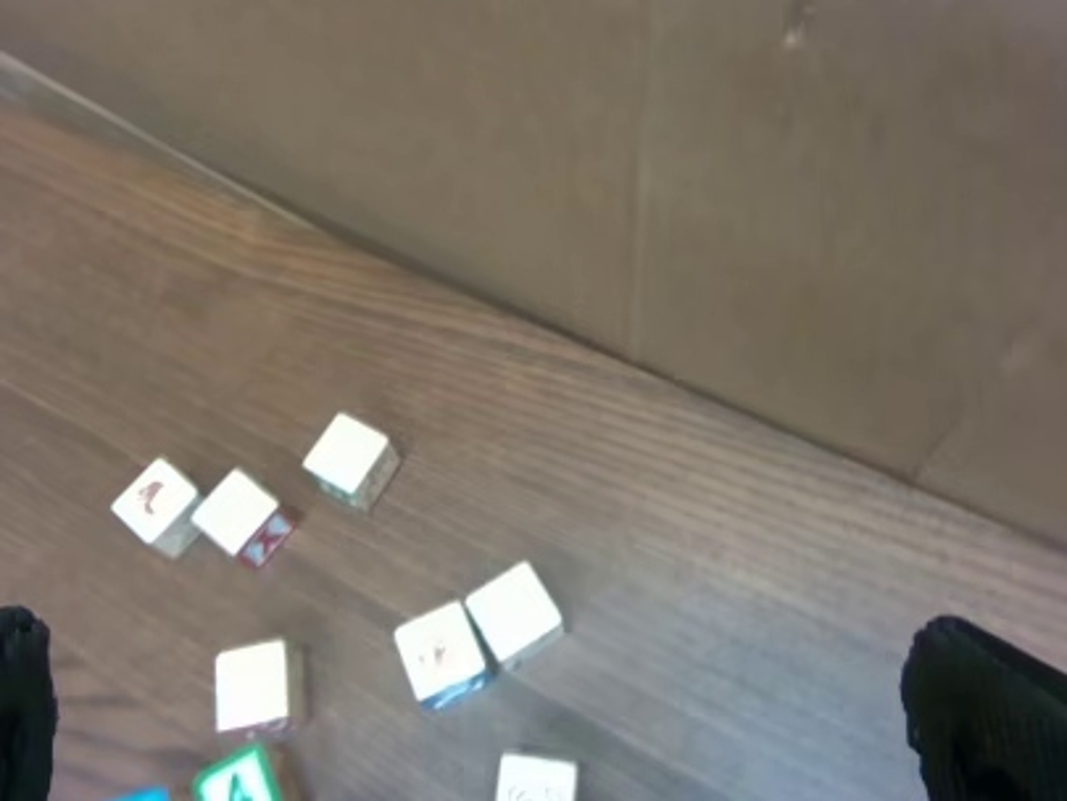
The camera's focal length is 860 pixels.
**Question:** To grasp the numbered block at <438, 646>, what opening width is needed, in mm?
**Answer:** 32 mm

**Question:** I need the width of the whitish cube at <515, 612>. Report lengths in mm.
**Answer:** 32 mm

